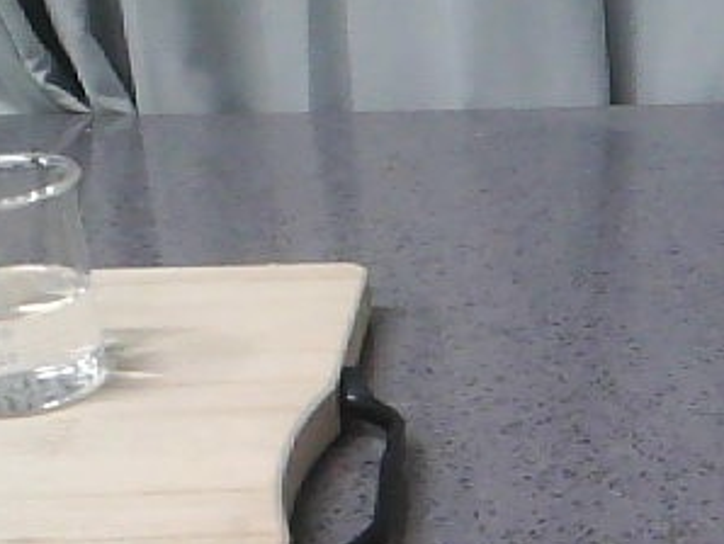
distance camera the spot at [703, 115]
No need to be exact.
~27 in.
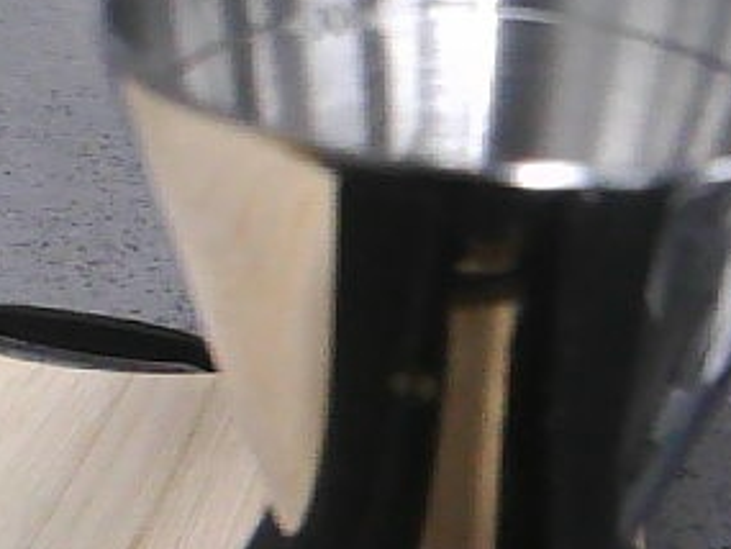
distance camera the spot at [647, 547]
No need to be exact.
~11 in.
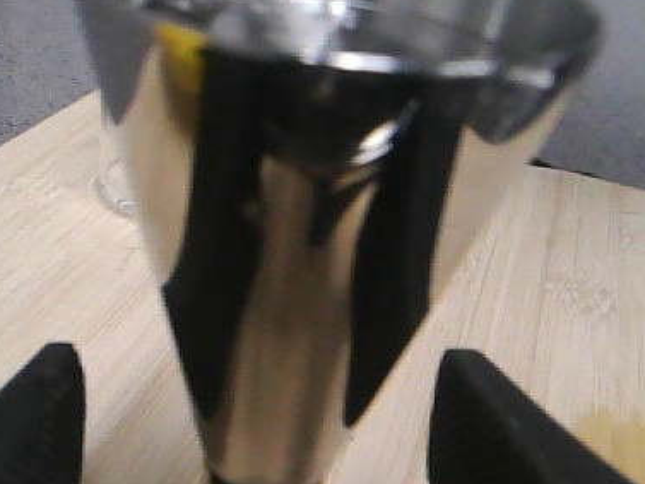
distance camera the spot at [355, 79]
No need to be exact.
~2 in.
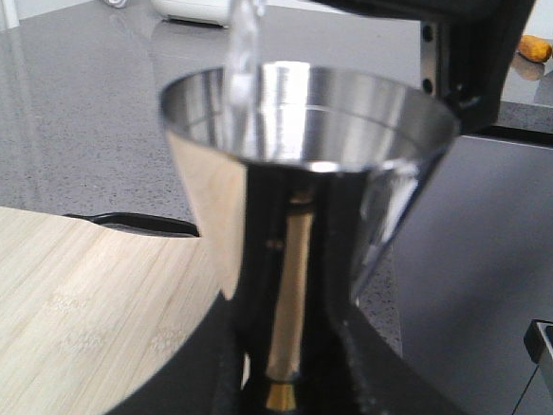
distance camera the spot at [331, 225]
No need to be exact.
~3 in.
